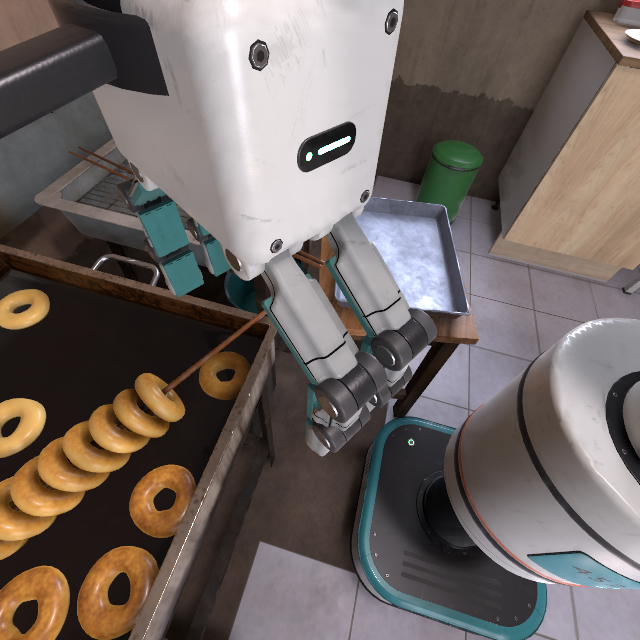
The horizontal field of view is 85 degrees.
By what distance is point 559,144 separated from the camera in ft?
4.404

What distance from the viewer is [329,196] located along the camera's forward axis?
9.5cm

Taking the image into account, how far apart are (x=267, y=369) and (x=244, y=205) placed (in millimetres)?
516

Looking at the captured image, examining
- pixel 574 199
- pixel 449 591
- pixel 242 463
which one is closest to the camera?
pixel 449 591

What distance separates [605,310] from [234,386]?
1890 millimetres

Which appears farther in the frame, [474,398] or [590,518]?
[474,398]

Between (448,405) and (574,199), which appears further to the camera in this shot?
(574,199)

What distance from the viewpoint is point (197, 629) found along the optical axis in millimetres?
735

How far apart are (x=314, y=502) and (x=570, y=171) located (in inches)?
61.30

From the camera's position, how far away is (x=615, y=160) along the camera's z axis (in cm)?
129.3

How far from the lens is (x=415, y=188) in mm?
2144

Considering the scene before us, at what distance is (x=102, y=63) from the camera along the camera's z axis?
67mm

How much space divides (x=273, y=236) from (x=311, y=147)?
0.075 ft

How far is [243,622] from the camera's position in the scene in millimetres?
896

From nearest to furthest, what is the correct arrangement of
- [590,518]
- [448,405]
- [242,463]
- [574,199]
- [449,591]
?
1. [590,518]
2. [449,591]
3. [242,463]
4. [448,405]
5. [574,199]

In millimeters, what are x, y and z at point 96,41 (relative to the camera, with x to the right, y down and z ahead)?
(-42, -53, 65)

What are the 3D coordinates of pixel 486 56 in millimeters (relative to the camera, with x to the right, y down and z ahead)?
(777, -1229, 1610)

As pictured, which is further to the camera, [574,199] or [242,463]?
[574,199]

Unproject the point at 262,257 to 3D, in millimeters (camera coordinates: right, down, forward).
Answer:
(-15, -17, 92)

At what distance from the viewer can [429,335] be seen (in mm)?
123

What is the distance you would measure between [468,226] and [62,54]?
2149 millimetres

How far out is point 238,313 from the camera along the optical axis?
54.1 centimetres

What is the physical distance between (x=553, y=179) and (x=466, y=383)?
901mm
